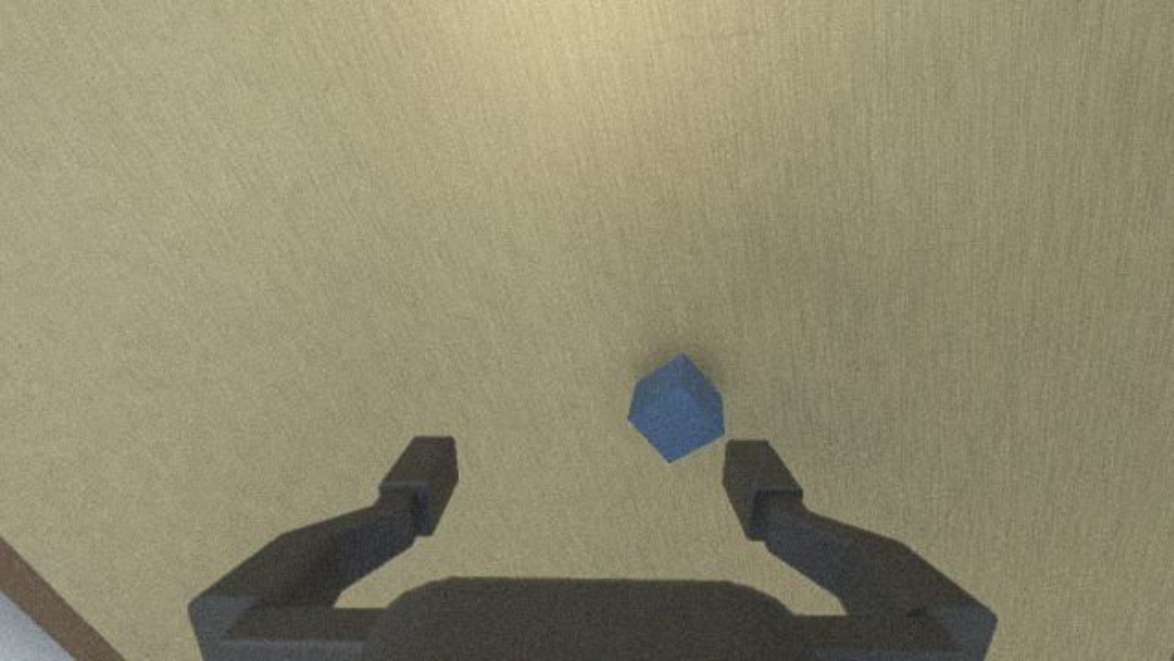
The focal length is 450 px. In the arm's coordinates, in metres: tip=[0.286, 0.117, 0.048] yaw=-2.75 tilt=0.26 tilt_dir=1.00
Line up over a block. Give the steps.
Block: pixel (677, 410)
Going straight down, the gripper lands at: (640, 306)
Offset right in the image ≈ 0.022 m
Offset up in the image ≈ -0.034 m
Image right, in the arm's axes = (cos(yaw), sin(yaw)) = (cos(-2.75), sin(-2.75)) = (-0.924, -0.382)
Image up, in the arm's axes = (-sin(yaw), cos(yaw)) = (0.382, -0.924)
Move = offset right · image right + offset up · image up = 0.022 · (-0.924, -0.382) + (-0.034) · (0.382, -0.924) = (-0.033, 0.023) m
New position = tip + move = (0.286, 0.117) + (-0.033, 0.023) = (0.253, 0.140) m
Distance to move = √((-0.033)² + 0.023²) = 0.040 m
Lined up before the move (within 0.02 m)? 0.040 ≥ 0.02, so no
